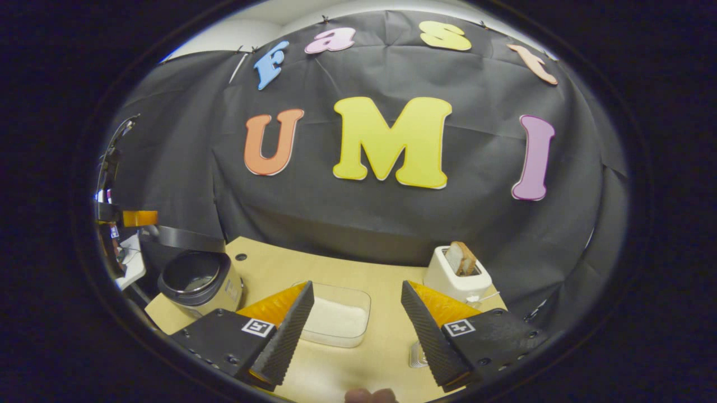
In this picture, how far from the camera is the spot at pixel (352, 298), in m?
0.401
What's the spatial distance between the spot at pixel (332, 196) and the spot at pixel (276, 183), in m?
0.253
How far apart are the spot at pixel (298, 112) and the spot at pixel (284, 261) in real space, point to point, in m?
0.640
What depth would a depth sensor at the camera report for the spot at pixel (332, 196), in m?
0.600
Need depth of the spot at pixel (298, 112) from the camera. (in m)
0.547
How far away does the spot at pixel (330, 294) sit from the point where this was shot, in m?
0.416
